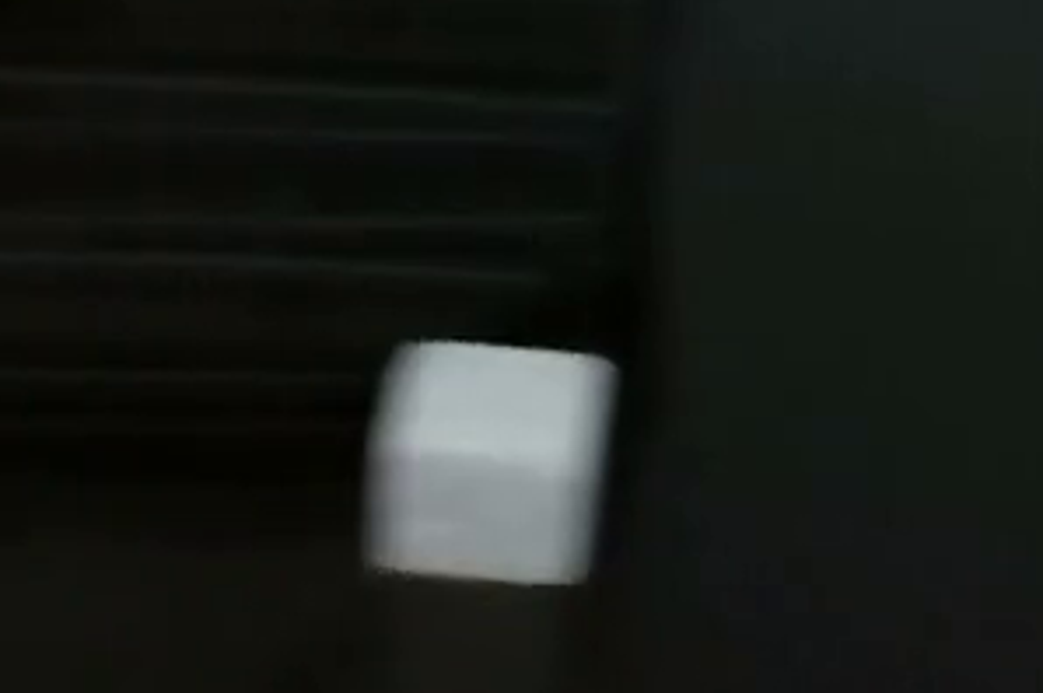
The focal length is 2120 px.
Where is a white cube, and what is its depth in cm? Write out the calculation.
Position in the image: (484, 460)
Endpoints: (369, 451), (599, 473)
Apparent size = √((599 − 369)² + (473 − 451)²) = 231 px
Actual size ≈ 4.2 cm
Distance from the camera = focal length × actual size / apparent size = 2120 × 4.2 / 231 = 38.5 cm
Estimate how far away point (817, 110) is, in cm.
52.3
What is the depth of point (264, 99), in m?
0.491
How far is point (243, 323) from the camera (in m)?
0.422
